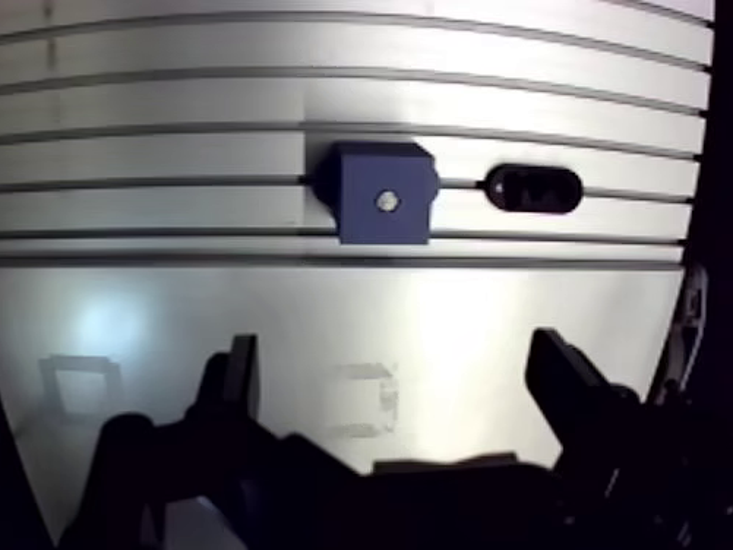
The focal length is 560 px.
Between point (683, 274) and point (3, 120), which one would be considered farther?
point (683, 274)

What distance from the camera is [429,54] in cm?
47.4

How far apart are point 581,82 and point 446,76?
137mm

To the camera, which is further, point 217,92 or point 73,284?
point 73,284

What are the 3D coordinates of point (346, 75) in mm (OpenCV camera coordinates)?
(-15, -178, 478)

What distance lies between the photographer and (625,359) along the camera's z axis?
2.023ft

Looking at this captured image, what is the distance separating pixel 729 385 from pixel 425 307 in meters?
2.022

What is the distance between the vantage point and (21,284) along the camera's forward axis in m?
0.495

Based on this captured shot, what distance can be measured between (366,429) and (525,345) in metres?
0.198

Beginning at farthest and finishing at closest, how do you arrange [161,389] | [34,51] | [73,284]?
1. [161,389]
2. [73,284]
3. [34,51]

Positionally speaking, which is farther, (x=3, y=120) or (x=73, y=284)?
(x=73, y=284)

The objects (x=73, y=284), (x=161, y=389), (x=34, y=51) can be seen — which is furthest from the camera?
(x=161, y=389)

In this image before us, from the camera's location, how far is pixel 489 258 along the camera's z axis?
55.9 centimetres

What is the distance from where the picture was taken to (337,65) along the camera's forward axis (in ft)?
1.536

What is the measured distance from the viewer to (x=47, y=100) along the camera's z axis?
17.40 inches

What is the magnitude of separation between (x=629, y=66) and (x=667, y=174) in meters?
0.127

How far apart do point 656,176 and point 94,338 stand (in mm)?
621

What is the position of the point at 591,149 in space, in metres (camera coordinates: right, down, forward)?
(0.230, -0.125, 0.526)

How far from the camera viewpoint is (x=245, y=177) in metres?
0.504

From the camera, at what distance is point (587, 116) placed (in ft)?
1.680

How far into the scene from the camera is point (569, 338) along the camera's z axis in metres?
0.595

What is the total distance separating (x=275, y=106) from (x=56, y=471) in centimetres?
51.5

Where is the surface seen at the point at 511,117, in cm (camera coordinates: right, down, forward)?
(13.9, -14.7, 50.5)
